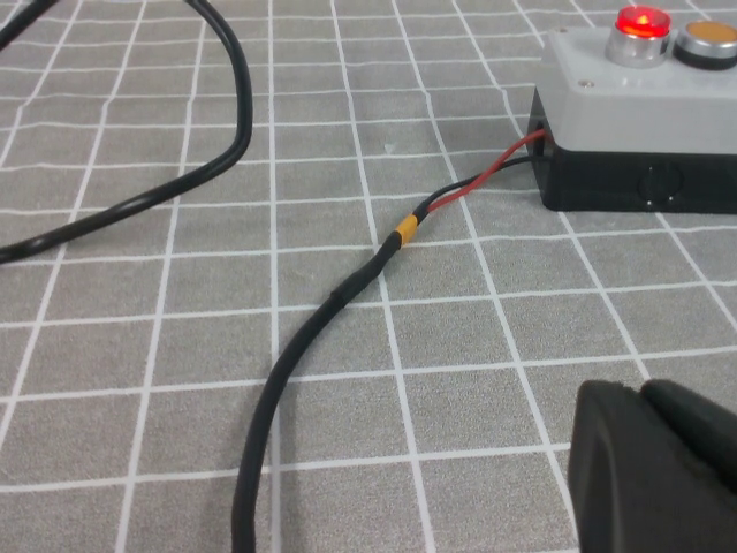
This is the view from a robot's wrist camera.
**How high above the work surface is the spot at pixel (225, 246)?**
0.0 centimeters.

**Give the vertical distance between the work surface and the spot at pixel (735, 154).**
3.3 centimeters.

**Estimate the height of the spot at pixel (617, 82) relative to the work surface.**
6.4 centimeters.

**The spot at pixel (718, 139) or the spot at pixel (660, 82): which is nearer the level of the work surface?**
The spot at pixel (718, 139).

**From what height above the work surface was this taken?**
21.3 centimeters.

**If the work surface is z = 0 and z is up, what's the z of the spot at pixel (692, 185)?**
1.5 centimeters.

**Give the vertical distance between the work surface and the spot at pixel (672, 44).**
7.0 centimeters.

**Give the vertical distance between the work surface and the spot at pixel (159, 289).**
0.0 centimeters.

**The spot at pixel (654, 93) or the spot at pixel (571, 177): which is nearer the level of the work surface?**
The spot at pixel (571, 177).

